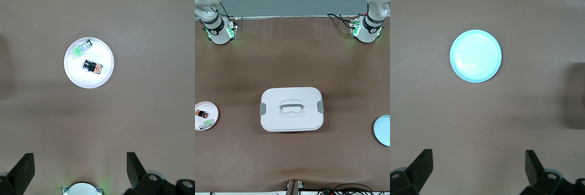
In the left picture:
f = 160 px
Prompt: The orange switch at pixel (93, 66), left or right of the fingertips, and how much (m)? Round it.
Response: 0.03 meters to the right

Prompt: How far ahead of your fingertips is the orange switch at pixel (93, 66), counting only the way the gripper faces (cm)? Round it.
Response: 43 centimeters

